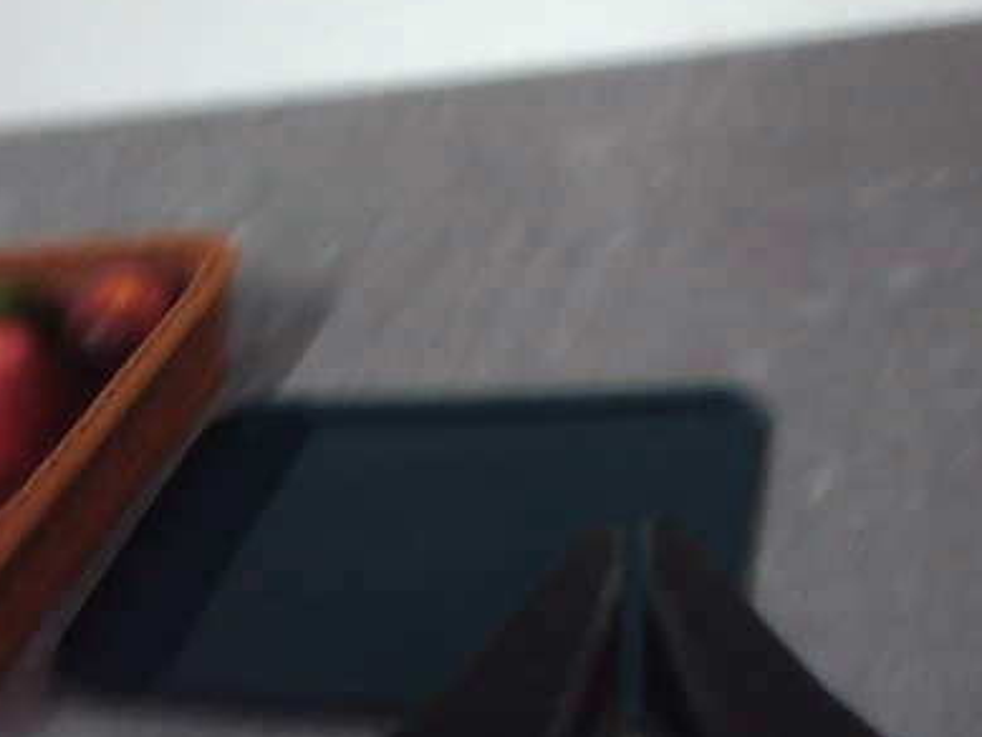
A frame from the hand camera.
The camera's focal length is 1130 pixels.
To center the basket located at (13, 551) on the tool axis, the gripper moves 232 millimeters to the left and 179 millimeters down.
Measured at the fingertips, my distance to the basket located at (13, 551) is 394 millimeters.
